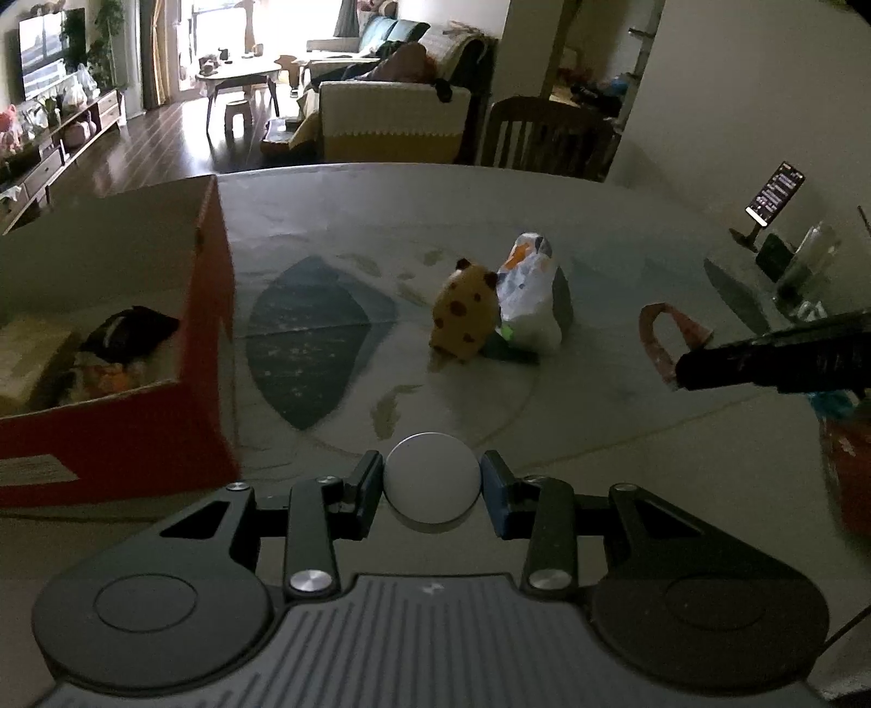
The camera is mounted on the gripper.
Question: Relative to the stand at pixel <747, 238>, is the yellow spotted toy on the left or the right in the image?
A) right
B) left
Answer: B

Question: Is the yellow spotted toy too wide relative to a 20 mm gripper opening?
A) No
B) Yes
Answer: B

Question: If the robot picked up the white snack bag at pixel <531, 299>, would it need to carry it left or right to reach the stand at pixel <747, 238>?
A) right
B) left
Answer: A

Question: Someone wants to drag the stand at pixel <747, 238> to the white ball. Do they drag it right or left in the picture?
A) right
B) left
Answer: B

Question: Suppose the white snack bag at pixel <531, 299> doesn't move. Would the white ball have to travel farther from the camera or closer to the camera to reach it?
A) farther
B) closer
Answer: A

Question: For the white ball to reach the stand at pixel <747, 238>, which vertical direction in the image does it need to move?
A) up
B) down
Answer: A

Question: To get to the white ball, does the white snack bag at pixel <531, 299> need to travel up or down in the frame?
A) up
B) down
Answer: B

